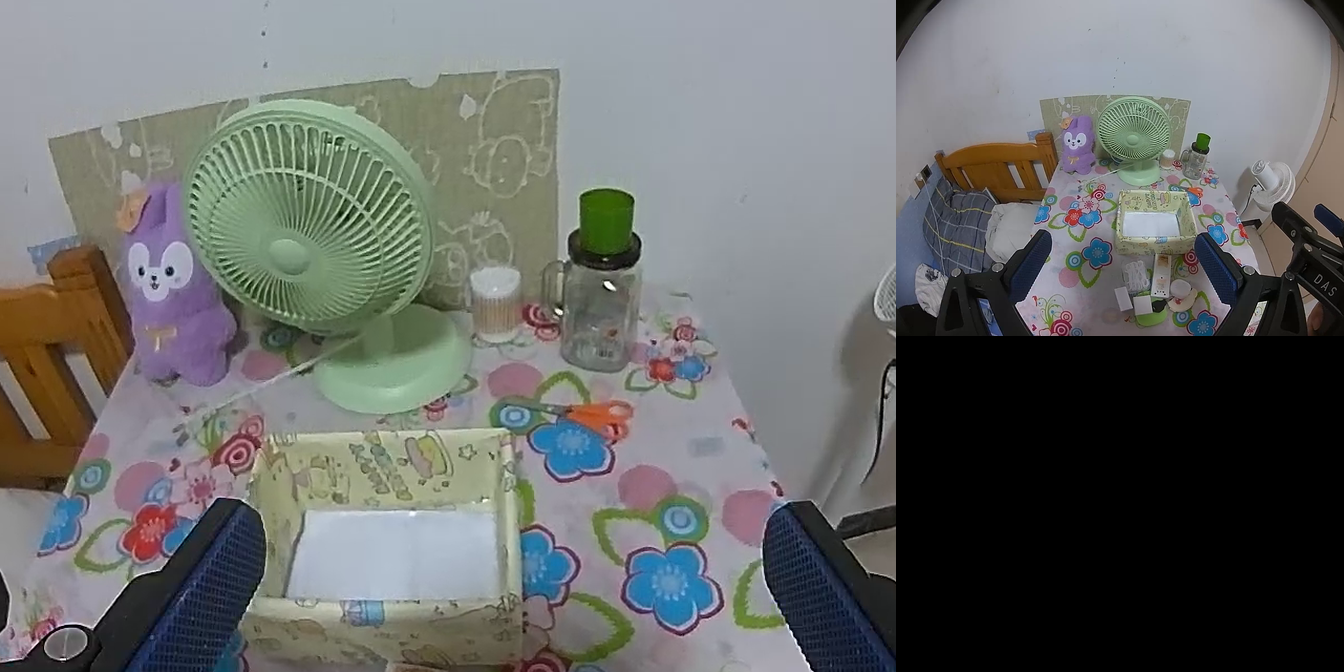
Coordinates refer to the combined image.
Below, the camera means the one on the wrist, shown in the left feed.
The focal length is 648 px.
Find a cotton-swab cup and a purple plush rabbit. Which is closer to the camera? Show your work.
Cotton-swab cup: pixel (498, 304), depth ≈ 69.6 cm
Purple plush rabbit: pixel (173, 286), depth ≈ 63.0 cm
Depths: 63.0 < 69.6
Answer: purple plush rabbit
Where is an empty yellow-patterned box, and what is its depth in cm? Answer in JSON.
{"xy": [386, 622], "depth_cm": 36.7}
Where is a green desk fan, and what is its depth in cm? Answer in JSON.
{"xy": [317, 240], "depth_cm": 47.1}
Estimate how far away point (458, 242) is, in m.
0.743
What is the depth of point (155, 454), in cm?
59.6
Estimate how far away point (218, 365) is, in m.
0.684
